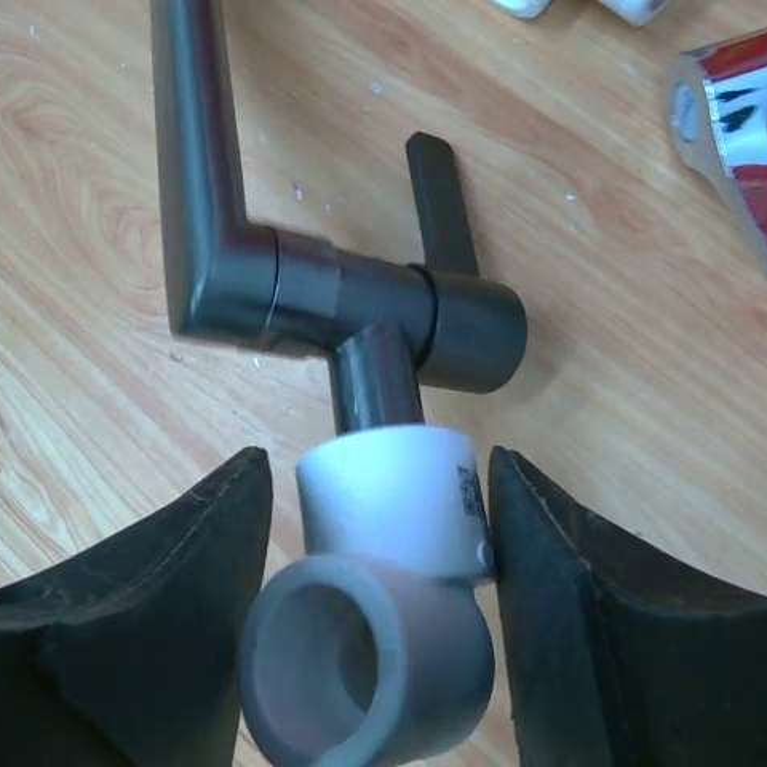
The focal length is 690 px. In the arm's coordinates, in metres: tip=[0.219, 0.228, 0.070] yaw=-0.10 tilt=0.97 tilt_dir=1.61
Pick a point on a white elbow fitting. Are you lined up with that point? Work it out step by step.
White elbow fitting: pixel (382, 520)
Spot straight below the gripper: (350, 462)
Error right in the picture ≈ 0.012 m
Error up in the picture ≈ -0.009 m
Picture right, in the arm's axes = (cos(yaw), sin(yaw)) = (cos(-0.10), sin(-0.10)) = (0.995, -0.100)
Picture up, in the arm's axes = (-sin(yaw), cos(yaw)) = (0.100, 0.995)
Move = error right × picture right + error up × picture up = 0.012 × (0.995, -0.100) + (-0.009) × (0.100, 0.995) = (0.011, -0.010) m
Goal = tip + move = (0.219, 0.228) + (0.011, -0.010) = (0.230, 0.218) m
Length of the move = √(0.011² + (-0.010)²) = 0.015 m
Lined up (within 0.02 m)? 0.015 < 0.02, so yes
